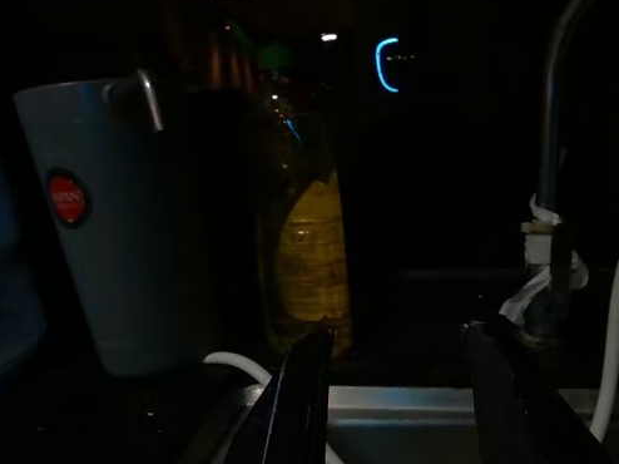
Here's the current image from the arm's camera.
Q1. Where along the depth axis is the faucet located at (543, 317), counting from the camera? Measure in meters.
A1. about 0.415m

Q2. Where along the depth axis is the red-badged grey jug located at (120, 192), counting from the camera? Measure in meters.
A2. about 0.397m

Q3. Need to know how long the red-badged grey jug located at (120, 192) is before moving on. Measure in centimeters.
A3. about 23.9cm

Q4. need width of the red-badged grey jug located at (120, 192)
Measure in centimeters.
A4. about 11.2cm

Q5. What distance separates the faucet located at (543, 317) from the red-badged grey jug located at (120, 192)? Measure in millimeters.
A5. about 352mm

